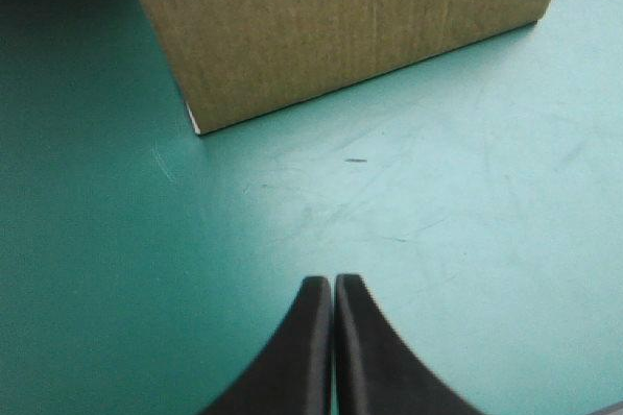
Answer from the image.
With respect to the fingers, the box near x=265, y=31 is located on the left.
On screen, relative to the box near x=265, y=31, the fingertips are lower.
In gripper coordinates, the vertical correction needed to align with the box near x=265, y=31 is 5.5 cm up.
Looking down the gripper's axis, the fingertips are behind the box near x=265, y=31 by 9.2 cm.
